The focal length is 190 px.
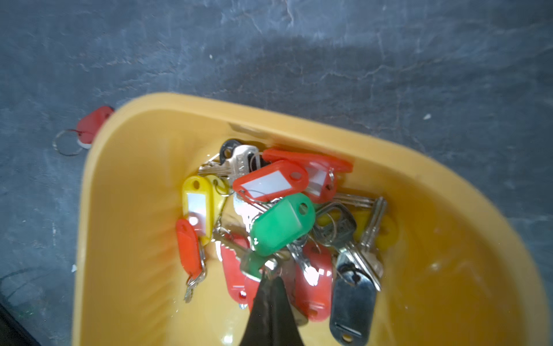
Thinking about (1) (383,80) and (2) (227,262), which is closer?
(1) (383,80)

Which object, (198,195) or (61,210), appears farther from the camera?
(61,210)

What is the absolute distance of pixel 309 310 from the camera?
122 millimetres

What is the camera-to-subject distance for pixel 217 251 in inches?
5.67

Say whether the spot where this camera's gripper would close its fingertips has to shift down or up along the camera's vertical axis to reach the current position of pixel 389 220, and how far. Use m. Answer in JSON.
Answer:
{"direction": "up", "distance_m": 0.026}

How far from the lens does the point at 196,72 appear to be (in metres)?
0.141

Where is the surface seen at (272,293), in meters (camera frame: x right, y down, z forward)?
(0.001, 0.047, 0.080)

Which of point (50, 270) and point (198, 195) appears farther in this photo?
point (50, 270)

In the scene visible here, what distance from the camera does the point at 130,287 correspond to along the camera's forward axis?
12.7 centimetres

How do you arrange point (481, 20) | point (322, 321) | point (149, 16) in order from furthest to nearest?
point (149, 16), point (322, 321), point (481, 20)

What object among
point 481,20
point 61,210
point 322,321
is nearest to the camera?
point 481,20

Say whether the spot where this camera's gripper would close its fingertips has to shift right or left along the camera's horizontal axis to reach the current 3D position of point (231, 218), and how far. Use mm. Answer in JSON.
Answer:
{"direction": "left", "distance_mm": 29}

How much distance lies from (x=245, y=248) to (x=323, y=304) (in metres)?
0.058

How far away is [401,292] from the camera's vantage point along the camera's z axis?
98 millimetres

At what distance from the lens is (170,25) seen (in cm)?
14.5

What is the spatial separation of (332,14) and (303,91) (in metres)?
0.041

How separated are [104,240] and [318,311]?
5.07 inches

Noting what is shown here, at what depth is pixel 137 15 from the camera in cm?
15.4

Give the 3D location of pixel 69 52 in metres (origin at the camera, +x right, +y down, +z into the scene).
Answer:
(-0.190, -0.106, 0.182)

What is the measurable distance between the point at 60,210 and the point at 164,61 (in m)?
0.201

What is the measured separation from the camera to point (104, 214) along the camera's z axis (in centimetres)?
9.9

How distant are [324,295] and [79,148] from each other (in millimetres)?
252

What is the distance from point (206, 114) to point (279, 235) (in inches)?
2.98

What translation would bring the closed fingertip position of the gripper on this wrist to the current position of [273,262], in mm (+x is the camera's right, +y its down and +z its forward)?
(1, 1, 25)

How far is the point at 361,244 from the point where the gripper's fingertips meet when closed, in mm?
53

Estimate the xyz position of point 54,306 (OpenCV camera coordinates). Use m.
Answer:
(-0.262, 0.151, 0.234)

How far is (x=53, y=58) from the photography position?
0.191 meters
